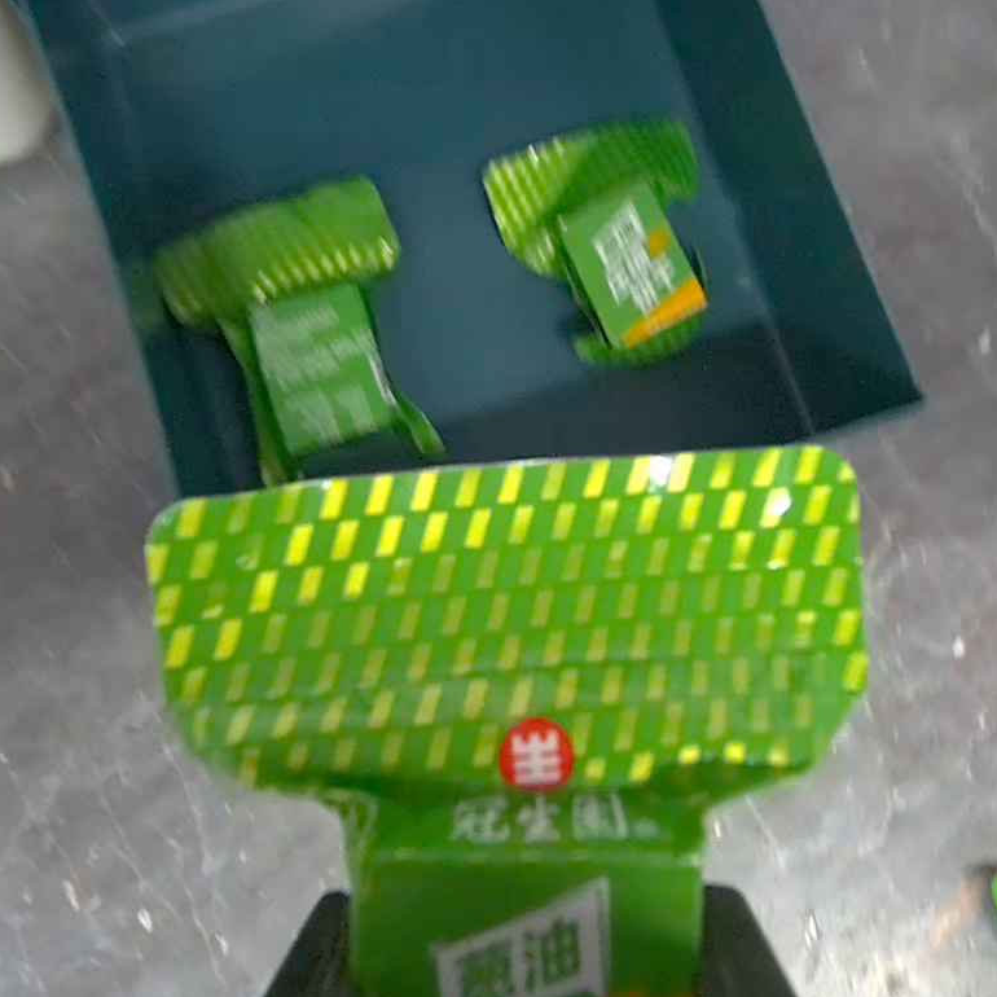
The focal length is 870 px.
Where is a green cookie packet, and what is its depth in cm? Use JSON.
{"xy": [267, 276], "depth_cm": 25.6}
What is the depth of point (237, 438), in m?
0.262
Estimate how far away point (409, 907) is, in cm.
7.7
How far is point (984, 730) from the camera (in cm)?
26.8
